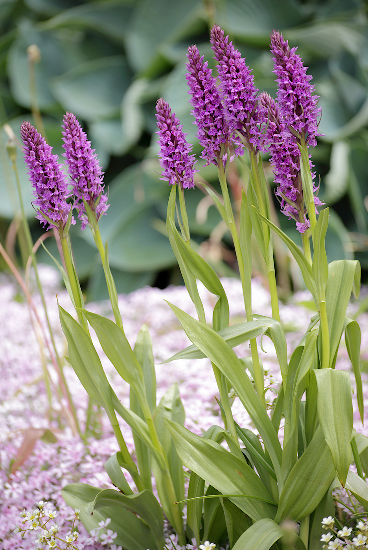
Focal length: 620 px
Checking: how far is the purple orchid flower spike at 238,90 from my camera right now, in m? Answer in JSON. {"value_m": 0.477}
Camera distance of the broad strap-shaped leaf at 235,378, in m? Answer in JSON. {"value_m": 0.514}
how far is point 339,436 from the purple orchid flower spike at 238,90 in real life
Give it in m. Answer in JSON. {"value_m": 0.275}
